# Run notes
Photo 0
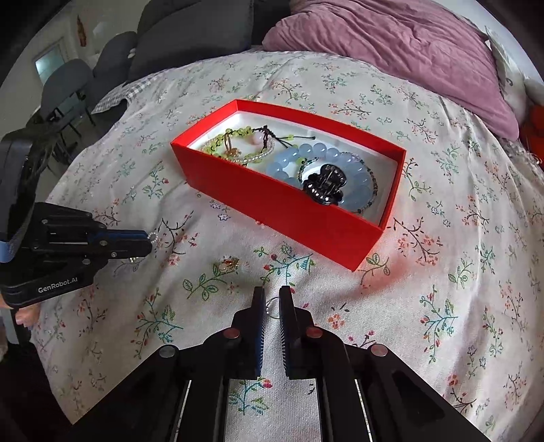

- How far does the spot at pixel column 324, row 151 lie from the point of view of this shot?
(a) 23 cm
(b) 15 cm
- (b) 15 cm
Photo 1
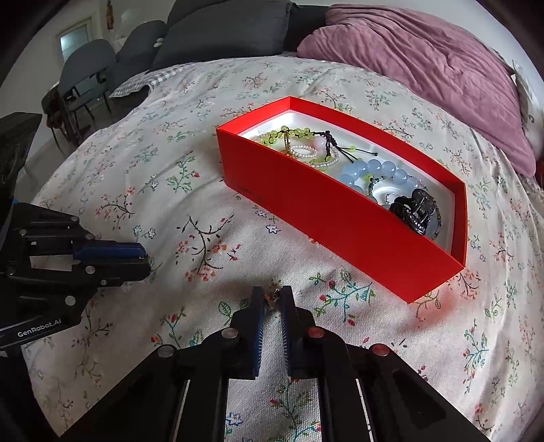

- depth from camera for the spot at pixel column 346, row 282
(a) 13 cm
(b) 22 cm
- (a) 13 cm
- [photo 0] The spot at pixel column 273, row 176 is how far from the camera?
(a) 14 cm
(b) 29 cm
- (a) 14 cm
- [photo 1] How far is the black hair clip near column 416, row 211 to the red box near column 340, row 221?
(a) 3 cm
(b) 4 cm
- (b) 4 cm
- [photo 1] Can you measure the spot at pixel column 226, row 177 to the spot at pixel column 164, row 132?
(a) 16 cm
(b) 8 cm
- (a) 16 cm
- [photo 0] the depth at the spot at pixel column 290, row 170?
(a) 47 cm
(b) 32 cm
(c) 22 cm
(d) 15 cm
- (d) 15 cm
